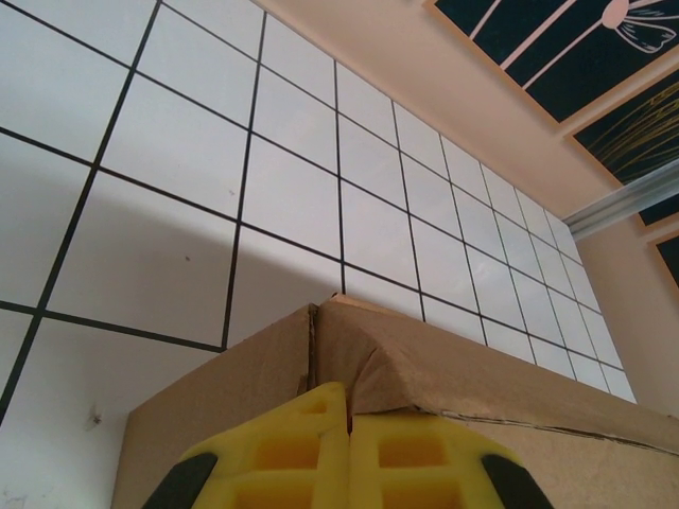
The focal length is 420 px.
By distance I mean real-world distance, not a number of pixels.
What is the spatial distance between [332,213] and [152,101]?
0.567 ft

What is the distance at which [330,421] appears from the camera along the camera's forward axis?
75mm

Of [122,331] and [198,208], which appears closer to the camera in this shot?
[122,331]

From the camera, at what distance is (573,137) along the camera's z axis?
0.698 metres

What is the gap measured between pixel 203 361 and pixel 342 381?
176 mm

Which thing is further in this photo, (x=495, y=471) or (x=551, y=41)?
(x=551, y=41)

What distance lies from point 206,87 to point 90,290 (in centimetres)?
20.9

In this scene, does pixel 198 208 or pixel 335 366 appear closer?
pixel 335 366

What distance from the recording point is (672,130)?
0.694 meters

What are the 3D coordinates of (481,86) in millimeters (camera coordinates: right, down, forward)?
(210, -249, 610)

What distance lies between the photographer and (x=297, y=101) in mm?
433

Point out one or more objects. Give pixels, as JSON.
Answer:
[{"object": "box", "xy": [509, 370]}]

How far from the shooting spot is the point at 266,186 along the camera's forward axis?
0.350 metres

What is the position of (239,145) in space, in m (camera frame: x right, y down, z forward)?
(-0.082, -0.093, 0.351)

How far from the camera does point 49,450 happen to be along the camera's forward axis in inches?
7.39

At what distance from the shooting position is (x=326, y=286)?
0.342 m

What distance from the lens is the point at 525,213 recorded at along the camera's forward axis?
716mm

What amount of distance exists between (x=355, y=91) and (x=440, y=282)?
260 mm
